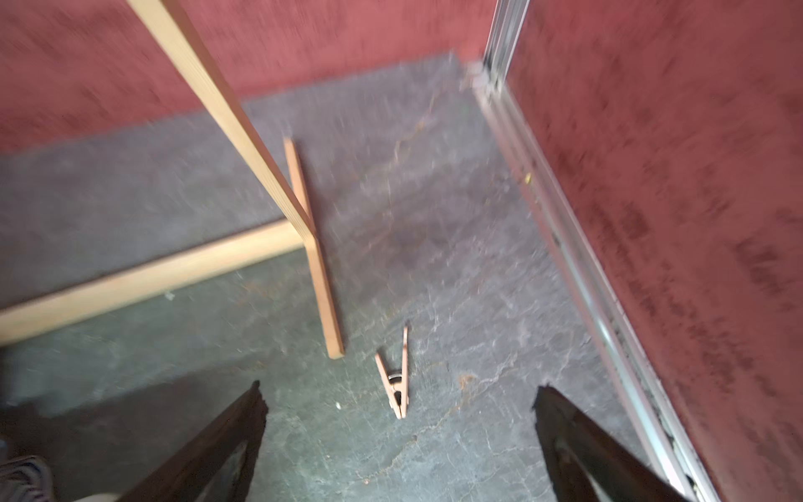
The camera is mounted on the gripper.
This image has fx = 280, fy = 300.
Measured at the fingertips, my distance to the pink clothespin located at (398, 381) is 207 mm.
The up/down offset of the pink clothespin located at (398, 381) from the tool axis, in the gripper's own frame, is 156 mm down.
